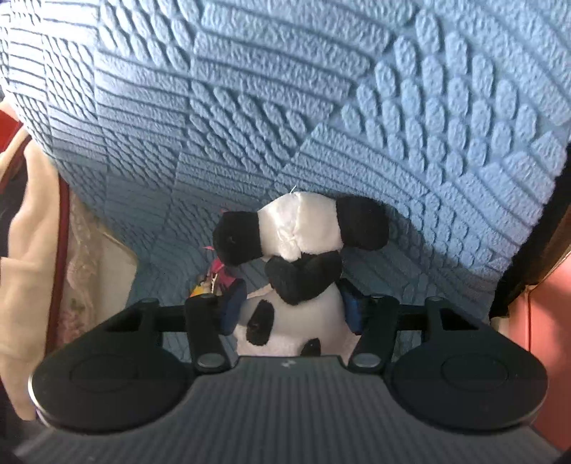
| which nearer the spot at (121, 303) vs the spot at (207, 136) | spot at (207, 136) |
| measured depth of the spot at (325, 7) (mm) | 60 |
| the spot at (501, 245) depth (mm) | 104 |
